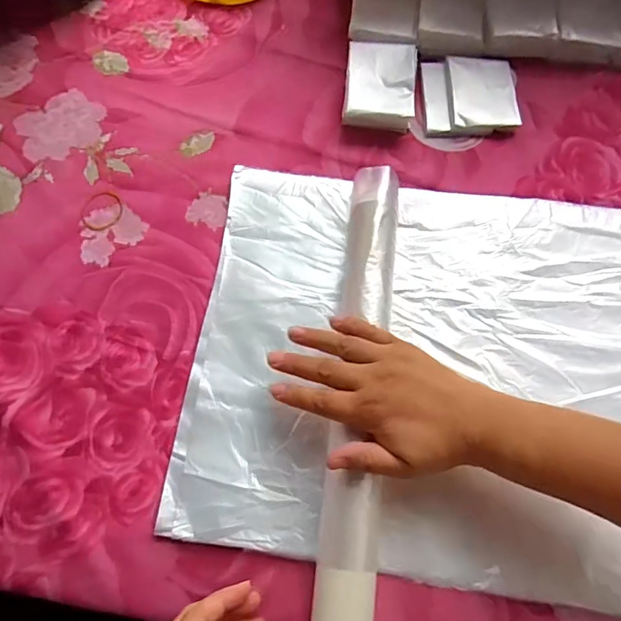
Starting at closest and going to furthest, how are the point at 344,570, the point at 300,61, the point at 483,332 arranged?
1. the point at 344,570
2. the point at 483,332
3. the point at 300,61

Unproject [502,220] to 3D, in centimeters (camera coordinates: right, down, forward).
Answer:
(16.8, -7.9, 41.0)

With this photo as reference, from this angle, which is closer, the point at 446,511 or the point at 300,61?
the point at 446,511

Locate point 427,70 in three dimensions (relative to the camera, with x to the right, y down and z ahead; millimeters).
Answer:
(116, -239, 468)

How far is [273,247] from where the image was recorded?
0.408 m

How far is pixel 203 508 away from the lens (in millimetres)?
340

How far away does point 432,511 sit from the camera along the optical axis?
33.3cm

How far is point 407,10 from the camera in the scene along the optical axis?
0.465m

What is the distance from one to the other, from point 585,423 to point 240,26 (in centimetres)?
48.7

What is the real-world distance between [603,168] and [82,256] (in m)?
0.475

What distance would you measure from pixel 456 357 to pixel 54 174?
1.298ft

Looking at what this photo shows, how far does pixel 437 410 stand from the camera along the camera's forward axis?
30.0cm

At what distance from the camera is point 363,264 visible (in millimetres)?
366

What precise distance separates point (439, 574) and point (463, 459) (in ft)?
0.304

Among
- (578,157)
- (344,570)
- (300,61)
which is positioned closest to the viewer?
(344,570)

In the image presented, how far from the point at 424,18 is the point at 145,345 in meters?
0.407

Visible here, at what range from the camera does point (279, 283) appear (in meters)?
0.395

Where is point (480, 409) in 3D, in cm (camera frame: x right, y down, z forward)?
(10.6, 6.2, 29.4)

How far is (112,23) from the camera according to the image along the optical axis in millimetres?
497

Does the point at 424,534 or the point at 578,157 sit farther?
the point at 578,157

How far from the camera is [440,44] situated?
0.463 meters

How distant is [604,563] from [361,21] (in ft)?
1.664

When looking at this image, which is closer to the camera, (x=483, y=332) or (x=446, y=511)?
(x=446, y=511)
